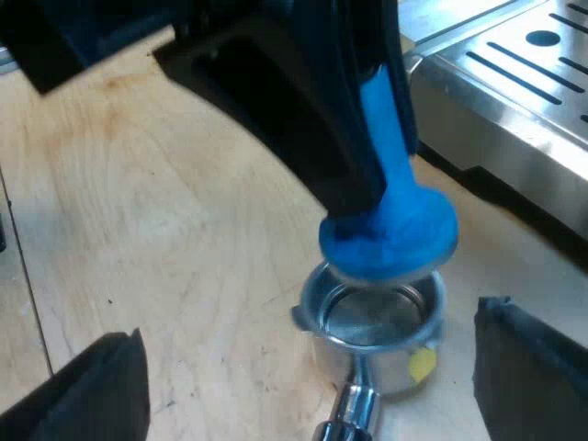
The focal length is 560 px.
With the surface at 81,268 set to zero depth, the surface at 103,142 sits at 3.4 inches.
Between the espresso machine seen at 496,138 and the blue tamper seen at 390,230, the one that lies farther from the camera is the espresso machine.
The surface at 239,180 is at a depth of 14.2 inches.
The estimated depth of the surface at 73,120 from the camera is 17.2 inches.
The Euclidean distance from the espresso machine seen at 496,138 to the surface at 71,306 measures 9.4 inches.
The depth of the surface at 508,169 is 11.1 inches.
